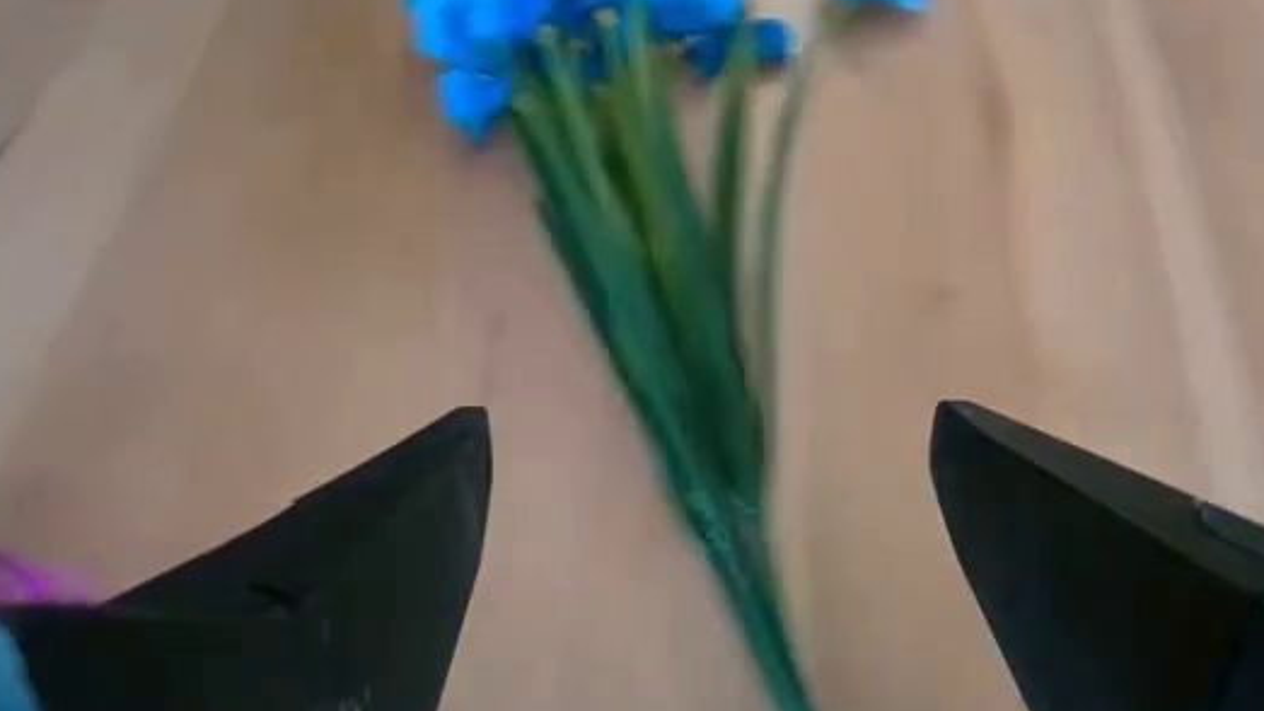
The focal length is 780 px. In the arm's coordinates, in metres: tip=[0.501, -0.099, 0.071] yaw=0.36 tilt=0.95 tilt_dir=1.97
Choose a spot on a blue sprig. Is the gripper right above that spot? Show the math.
Blue sprig: at (629, 172)
Going straight down, the gripper lands at: (691, 580)
Offset right in the image ≈ -0.013 m
Offset up in the image ≈ 0.104 m
Image right, in the arm's axes = (cos(yaw), sin(yaw)) = (cos(0.36), sin(0.36)) = (0.936, 0.352)
Image up, in the arm's axes = (-sin(yaw), cos(yaw)) = (-0.352, 0.936)
Move = offset right × image right + offset up × image up = -0.013 × (0.936, 0.352) + 0.104 × (-0.352, 0.936) = (-0.049, 0.093) m
New position = tip + move = (0.501, -0.099) + (-0.049, 0.093) = (0.452, -0.006) m
Distance to move = √((-0.049)² + 0.093²) = 0.105 m
Lined up (within 0.02 m)? 0.105 ≥ 0.02, so no
